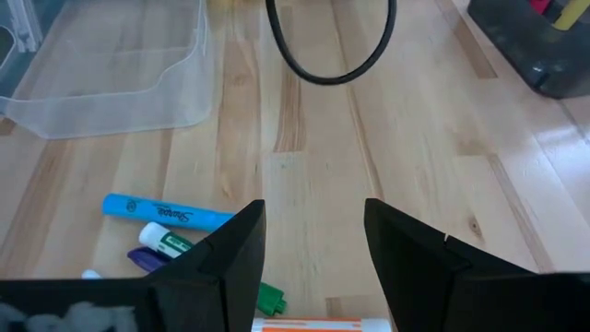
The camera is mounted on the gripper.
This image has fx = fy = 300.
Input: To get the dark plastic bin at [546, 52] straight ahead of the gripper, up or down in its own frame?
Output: up
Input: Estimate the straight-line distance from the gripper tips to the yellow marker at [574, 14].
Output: ~39.0cm
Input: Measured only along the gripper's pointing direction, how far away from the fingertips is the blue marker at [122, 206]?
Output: ~11.5cm
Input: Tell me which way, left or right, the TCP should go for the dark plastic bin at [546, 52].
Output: right
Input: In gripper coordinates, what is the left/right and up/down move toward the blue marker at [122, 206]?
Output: left 14.7cm and down 6.0cm
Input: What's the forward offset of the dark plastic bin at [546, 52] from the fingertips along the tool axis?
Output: ~21.7cm
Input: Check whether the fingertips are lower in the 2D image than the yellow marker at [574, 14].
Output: yes
